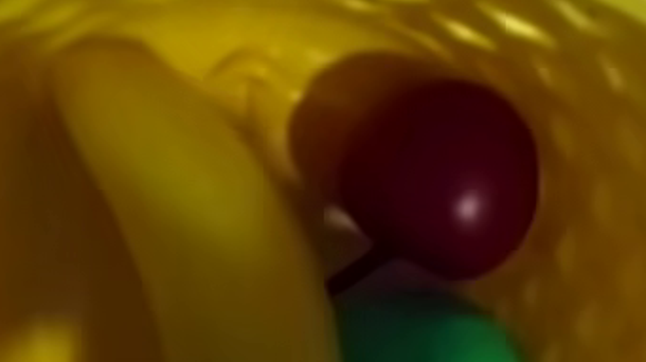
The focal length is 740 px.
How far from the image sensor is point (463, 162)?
0.567ft

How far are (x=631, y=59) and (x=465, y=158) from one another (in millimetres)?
54

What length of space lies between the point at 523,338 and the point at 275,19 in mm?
109

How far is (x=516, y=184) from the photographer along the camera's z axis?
17.6cm

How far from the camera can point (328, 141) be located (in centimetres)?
20.2

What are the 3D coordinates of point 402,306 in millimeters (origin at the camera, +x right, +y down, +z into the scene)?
(20, 32, 183)

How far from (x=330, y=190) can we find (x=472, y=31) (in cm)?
6.2

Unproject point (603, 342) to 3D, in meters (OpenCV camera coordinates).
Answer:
(0.069, 0.039, 0.168)

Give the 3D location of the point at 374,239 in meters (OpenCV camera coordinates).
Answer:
(0.013, 0.015, 0.186)

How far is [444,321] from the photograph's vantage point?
178mm

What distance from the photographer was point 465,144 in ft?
0.57

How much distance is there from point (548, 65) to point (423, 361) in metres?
0.07

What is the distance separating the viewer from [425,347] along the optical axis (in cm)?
17.4

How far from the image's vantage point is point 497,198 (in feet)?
0.57

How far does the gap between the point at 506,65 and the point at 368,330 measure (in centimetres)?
7.2

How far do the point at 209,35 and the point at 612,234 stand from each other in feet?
0.36

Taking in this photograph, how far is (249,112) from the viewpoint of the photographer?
19.9 centimetres

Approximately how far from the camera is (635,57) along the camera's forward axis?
126 mm
